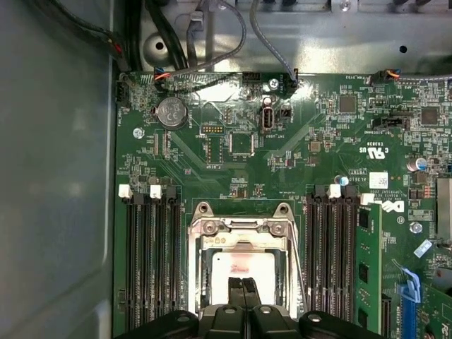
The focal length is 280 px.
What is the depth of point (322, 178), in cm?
19.5
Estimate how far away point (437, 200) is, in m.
0.191
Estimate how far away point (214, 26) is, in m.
0.212
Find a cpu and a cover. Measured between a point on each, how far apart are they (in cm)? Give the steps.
Cpu: at (224, 271), depth ≈ 18.6 cm
Cover: at (244, 227), depth ≈ 18.8 cm
Gap across the image ≈ 3.1 cm
Depth gap = 18.8 - 18.6 = 0.2 cm
Straight-line distance = sqrt(gap across the image^2 + depth gap^2) = sqrt(3.1^2 + 0.2^2) = 3.1 cm
